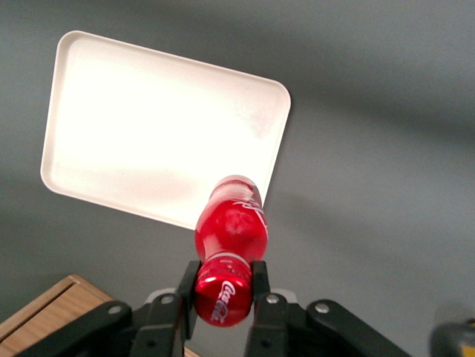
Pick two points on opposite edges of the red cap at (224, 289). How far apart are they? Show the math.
Actual span ≈ 2.4 cm
Edges: (195, 289), (251, 289)
Span in pixels = 251 - 195 = 56 px
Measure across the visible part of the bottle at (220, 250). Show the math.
Actual span ≈ 4.3 cm
Edges: (196, 250), (264, 251)
Span in pixels = √((264 - 196)² + (251 - 250)²) = 68 px
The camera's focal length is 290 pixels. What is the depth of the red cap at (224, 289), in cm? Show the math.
Distance = focal length · actual span / span in pixels = 290 · 2.4 / 56 = 12.4 cm
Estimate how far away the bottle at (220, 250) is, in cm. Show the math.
Distance = focal length · actual span / span in pixels = 290 · 4.3 / 68 = 18.3 cm
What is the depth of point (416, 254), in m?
0.481
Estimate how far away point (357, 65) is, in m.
0.437
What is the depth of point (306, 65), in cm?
44.0
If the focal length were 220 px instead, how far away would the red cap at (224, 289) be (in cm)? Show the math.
Distance = focal length · actual span / span in pixels = 220 · 2.4 / 56 = 9.4 cm
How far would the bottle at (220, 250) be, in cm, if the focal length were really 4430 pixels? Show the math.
Distance = focal length · actual span / span in pixels = 4430 · 4.3 / 68 = 280.1 cm
